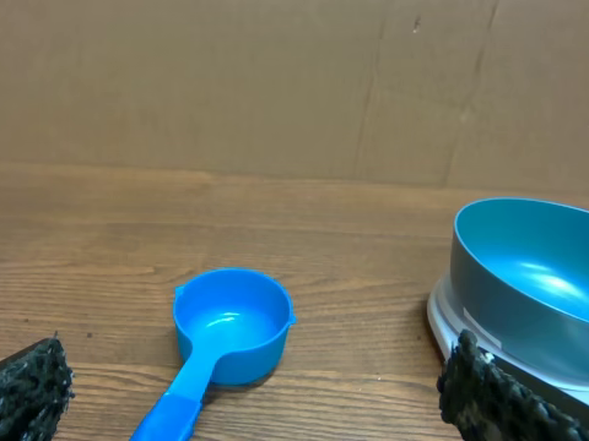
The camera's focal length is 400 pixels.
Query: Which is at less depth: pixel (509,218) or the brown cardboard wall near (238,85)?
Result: pixel (509,218)
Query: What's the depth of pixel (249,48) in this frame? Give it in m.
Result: 0.538
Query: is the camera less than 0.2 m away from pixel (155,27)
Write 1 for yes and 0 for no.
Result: 0
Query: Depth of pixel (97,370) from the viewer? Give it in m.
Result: 0.282
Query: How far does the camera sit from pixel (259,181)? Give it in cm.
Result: 59.9
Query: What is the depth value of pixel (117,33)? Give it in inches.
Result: 20.4
